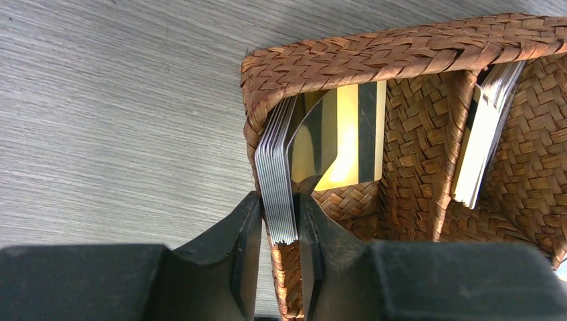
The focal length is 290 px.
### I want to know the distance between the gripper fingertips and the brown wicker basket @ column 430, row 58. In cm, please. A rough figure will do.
9

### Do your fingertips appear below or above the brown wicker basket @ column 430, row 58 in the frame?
below

